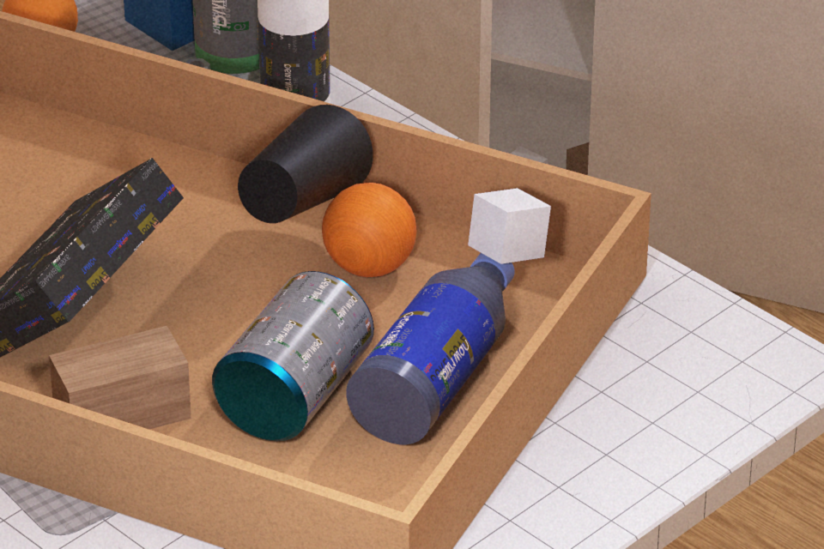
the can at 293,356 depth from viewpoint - 2.22 m
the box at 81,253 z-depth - 2.30 m
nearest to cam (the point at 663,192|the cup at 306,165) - the cup at 306,165
